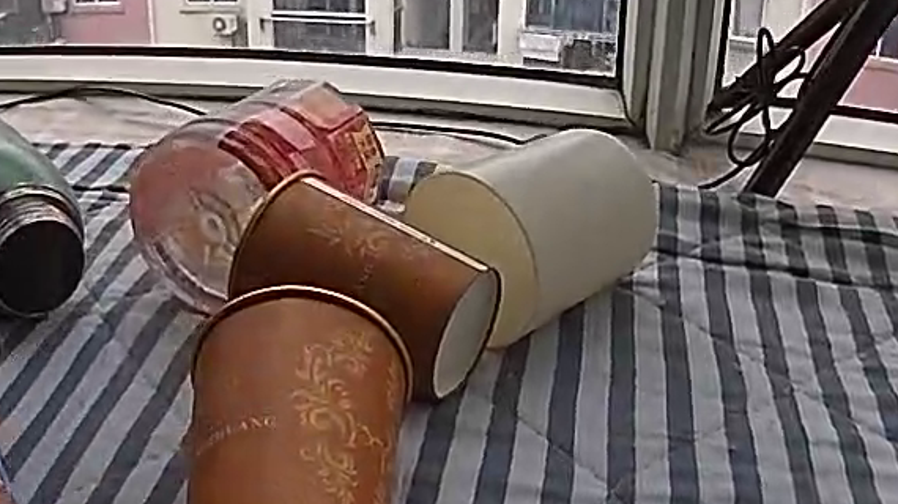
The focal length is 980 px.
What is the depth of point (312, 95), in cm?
44.2
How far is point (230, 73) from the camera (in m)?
0.706
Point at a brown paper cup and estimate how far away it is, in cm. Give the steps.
Position in the image: (301, 383)
Opposite edges: (189, 447), (393, 477)
Size in the image = sqrt((393 - 189)^2 + (477 - 447)^2) = 206 px
Real size: about 5.9 cm
Distance = focal length * real size / size in the image = 980 * 5.9 / 206 = 28.1 cm
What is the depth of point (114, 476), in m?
0.324
